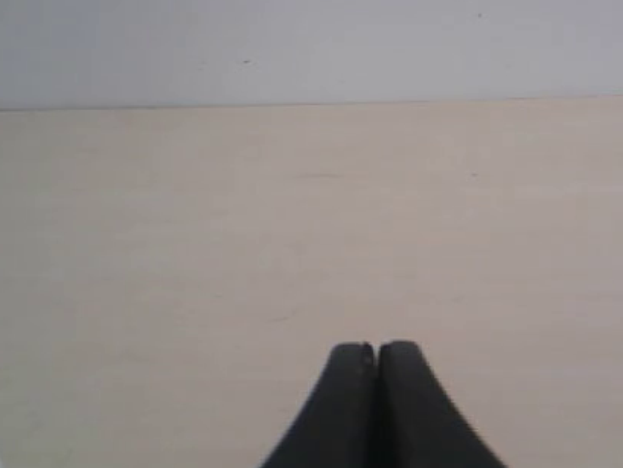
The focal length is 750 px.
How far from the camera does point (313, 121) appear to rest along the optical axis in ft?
2.337

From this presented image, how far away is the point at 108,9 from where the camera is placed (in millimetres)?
701

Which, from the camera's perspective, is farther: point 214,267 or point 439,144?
point 439,144

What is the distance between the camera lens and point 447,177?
0.610m

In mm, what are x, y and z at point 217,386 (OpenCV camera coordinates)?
(-53, 85, 435)

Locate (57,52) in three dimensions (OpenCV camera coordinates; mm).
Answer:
(-241, -173, 730)

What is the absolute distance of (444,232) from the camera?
54.7 centimetres

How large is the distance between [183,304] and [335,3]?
13.23 inches

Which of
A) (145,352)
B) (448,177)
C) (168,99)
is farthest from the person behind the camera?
(168,99)

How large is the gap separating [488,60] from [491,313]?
12.95 inches

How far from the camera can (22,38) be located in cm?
72.3

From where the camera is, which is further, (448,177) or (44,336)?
(448,177)

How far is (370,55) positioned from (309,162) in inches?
5.62

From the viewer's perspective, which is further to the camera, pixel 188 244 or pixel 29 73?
pixel 29 73

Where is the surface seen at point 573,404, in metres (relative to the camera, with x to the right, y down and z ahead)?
(0.142, 0.092, 0.406)

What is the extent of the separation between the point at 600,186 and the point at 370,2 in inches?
10.54

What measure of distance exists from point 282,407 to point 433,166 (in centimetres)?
28.4

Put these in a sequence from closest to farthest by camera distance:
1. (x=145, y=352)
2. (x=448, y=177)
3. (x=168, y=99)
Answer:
1. (x=145, y=352)
2. (x=448, y=177)
3. (x=168, y=99)

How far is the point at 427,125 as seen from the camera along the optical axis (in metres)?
0.694

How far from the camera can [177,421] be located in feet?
1.365

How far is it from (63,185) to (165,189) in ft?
0.282

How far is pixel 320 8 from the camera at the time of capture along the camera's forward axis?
689 millimetres

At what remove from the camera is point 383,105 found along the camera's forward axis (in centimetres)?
73.4
